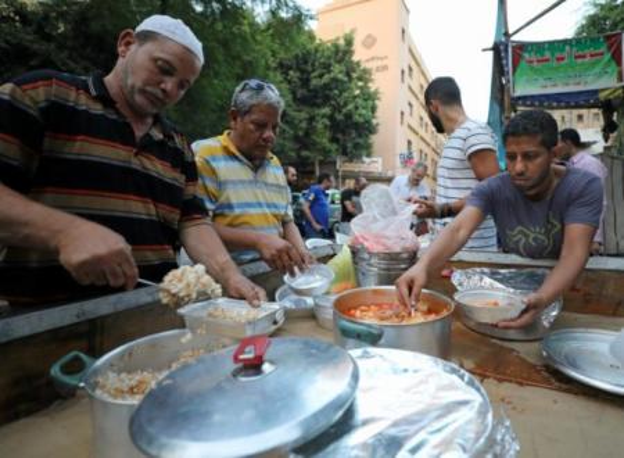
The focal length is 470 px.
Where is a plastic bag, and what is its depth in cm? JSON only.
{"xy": [383, 222], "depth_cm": 166.4}
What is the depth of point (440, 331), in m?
1.101
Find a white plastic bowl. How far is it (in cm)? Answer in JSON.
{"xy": [487, 307], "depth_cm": 134.0}
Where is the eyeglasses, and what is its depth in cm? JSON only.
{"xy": [258, 85], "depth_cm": 178.8}
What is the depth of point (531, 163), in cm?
151.3
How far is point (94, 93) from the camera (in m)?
1.301
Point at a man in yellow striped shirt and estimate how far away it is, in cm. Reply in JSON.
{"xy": [251, 182], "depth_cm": 187.3}
